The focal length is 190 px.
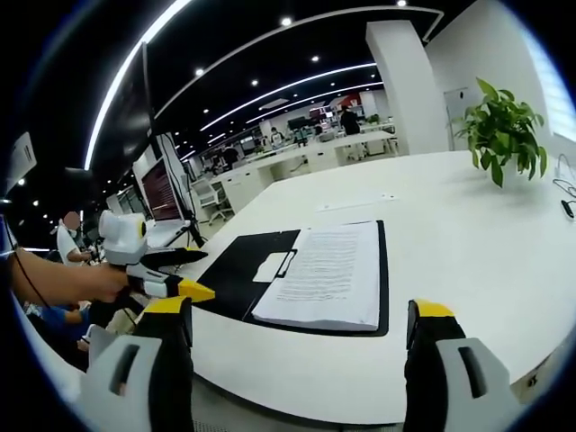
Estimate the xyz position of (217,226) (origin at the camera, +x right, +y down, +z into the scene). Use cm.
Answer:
(-133.3, 9.4, 305.9)

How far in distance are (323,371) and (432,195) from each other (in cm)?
56.1

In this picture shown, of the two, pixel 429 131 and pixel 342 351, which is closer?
pixel 342 351

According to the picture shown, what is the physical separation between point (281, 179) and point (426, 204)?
318.7 cm

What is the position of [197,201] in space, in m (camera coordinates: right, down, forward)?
(-1.844, -0.372, 3.236)

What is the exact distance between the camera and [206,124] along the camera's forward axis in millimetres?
4841

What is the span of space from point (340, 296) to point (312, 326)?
2.63 inches

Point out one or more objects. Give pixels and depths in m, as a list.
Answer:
- pages [329,265]: 0.370 m

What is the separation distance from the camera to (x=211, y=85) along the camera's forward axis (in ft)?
10.056

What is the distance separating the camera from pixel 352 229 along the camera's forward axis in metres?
0.461

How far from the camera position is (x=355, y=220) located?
0.514m

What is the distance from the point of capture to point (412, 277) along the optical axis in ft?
0.900

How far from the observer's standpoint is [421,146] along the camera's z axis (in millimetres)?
2134

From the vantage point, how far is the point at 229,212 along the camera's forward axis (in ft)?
11.071

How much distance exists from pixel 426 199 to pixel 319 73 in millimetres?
5049

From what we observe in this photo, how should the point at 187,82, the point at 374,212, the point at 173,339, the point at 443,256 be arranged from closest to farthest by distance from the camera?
the point at 173,339
the point at 443,256
the point at 374,212
the point at 187,82

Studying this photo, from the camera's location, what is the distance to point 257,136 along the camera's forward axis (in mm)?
5679

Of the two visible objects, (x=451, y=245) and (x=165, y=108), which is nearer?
(x=451, y=245)
